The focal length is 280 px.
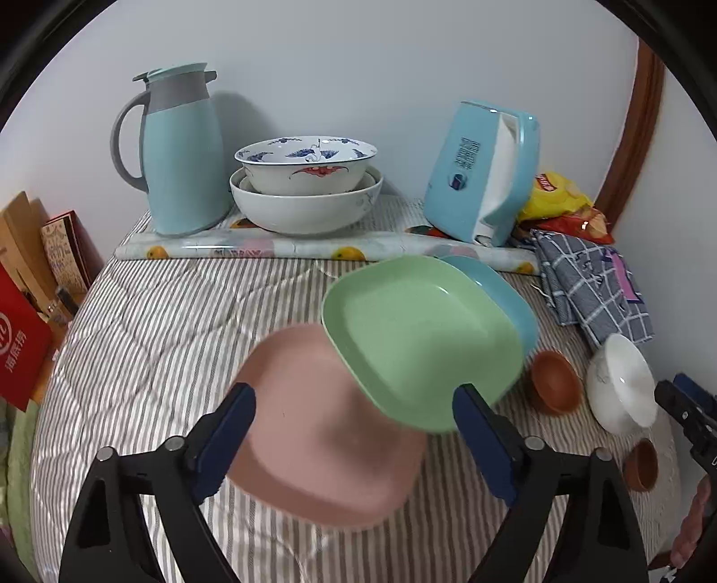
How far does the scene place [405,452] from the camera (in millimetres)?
174

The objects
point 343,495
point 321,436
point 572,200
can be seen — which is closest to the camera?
point 343,495

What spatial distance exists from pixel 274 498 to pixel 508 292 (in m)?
0.299

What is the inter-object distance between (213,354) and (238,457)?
0.100m

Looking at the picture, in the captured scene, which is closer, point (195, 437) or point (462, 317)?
point (195, 437)

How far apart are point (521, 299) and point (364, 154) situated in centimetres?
27.2

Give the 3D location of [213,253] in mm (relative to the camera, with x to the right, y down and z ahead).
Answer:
(-166, -69, 291)

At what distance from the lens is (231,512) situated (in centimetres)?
14.3

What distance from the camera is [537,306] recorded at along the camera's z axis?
0.308 m

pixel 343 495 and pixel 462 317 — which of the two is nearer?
pixel 343 495

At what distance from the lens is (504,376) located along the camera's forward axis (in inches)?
6.88

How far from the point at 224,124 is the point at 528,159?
1.408 ft

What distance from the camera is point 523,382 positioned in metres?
0.233

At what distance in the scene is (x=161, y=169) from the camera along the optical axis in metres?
0.247

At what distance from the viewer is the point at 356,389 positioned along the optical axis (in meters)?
0.210

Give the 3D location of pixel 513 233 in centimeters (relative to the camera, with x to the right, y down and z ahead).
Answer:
(26.8, -13.2, 39.5)

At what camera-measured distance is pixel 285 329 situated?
21.4cm

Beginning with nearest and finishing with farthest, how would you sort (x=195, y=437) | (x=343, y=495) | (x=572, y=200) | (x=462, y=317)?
1. (x=195, y=437)
2. (x=343, y=495)
3. (x=462, y=317)
4. (x=572, y=200)

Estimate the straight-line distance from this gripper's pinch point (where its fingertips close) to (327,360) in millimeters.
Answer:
95

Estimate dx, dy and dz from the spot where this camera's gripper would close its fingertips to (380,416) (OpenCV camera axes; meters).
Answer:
(0.020, 0.044, 0.066)

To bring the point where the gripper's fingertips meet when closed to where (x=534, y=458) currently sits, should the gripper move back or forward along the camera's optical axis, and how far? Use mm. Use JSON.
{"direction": "back", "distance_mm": 71}

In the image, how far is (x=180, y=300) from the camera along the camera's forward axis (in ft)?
0.848

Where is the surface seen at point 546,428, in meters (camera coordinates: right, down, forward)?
(0.187, 0.114, 0.203)

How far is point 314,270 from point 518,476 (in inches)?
10.94

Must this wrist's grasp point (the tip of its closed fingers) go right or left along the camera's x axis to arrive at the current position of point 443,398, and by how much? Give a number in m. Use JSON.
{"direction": "right", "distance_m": 0.062}

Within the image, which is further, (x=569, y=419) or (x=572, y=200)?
(x=572, y=200)

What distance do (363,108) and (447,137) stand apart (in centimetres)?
13.9
